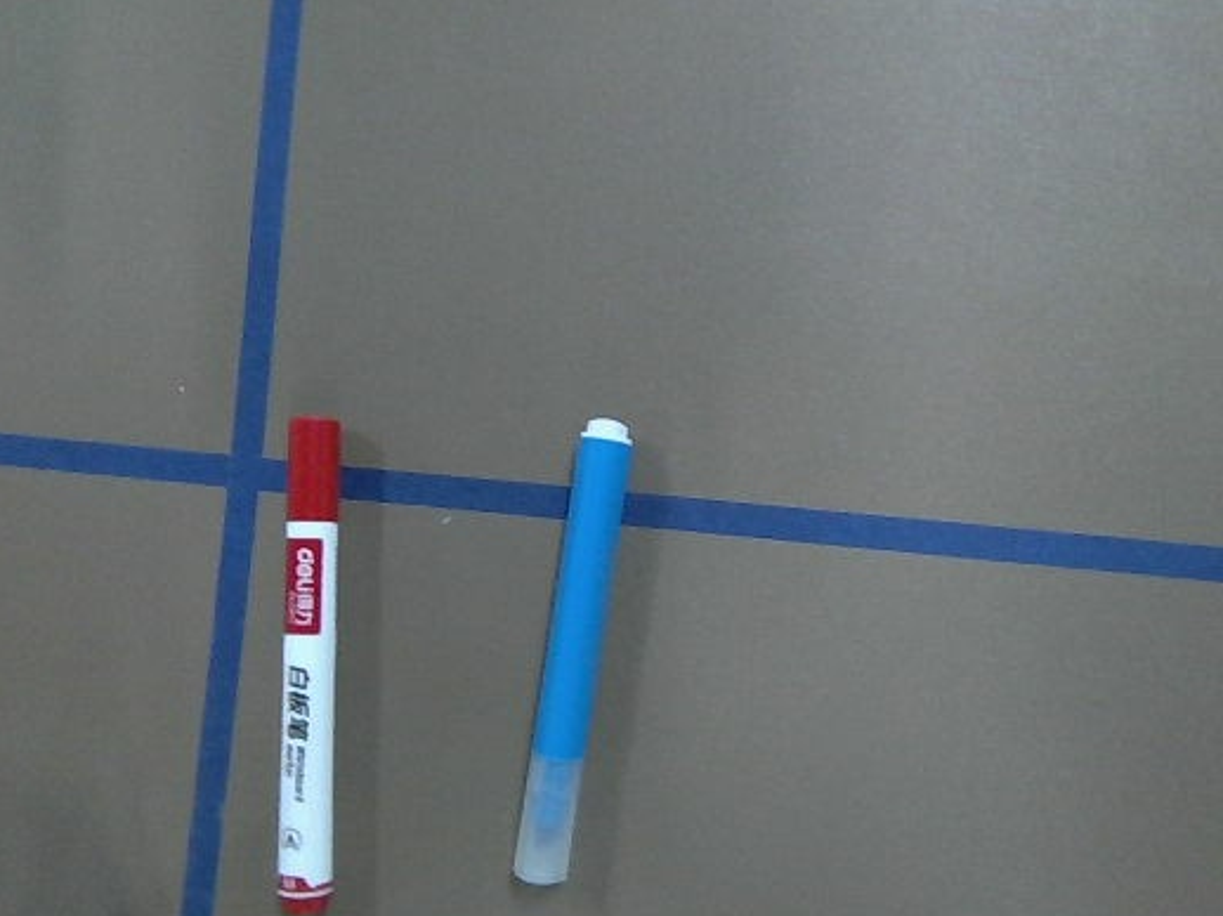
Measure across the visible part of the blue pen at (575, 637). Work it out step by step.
Actual size: about 13.5 cm
Edge pixels: (538, 885), (609, 420)
Size in the image = sqrt((609 - 538)^2 + (885 - 420)^2) = 470 px
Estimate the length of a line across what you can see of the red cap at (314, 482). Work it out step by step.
Actual size: about 3.0 cm
Edge pixels: (314, 419), (314, 520)
Size in the image = 520 - 419 = 101 px
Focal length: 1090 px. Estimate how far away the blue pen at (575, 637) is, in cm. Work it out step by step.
Depth = focal length * actual size / size in the image = 1090 * 13.5 / 470 = 31.3 cm
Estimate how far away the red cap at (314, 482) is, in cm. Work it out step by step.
Depth = focal length * actual size / size in the image = 1090 * 3.0 / 101 = 32.4 cm
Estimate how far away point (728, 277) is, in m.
0.327
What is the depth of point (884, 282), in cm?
32.3
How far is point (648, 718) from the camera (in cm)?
32.2
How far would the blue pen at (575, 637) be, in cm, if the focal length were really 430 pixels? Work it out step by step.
Depth = focal length * actual size / size in the image = 430 * 13.5 / 470 = 12.4 cm
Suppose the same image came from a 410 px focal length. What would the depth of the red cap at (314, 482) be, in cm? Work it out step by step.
Depth = focal length * actual size / size in the image = 410 * 3.0 / 101 = 12.2 cm
